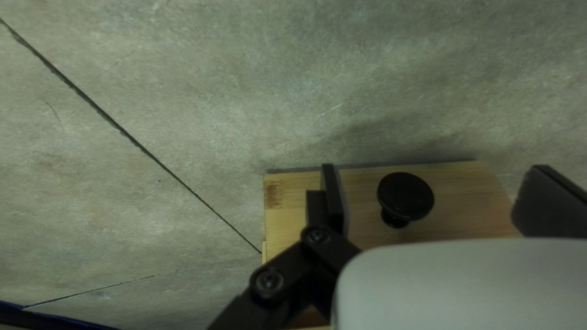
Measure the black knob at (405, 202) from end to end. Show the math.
Real size ≈ 3.0 cm
Opposite edges: (392, 172), (414, 220)
Size in the image = √((414 - 392)² + (220 - 172)²) = 53 px
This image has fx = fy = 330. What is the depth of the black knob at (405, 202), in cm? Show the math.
Distance = focal length · real size / size in the image = 330 · 3.0 / 53 = 18.7 cm
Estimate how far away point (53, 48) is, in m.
0.141
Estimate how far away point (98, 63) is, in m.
0.149
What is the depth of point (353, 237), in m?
0.188
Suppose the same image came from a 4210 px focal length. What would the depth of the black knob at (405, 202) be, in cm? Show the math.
Distance = focal length · real size / size in the image = 4210 · 3.0 / 53 = 238.3 cm
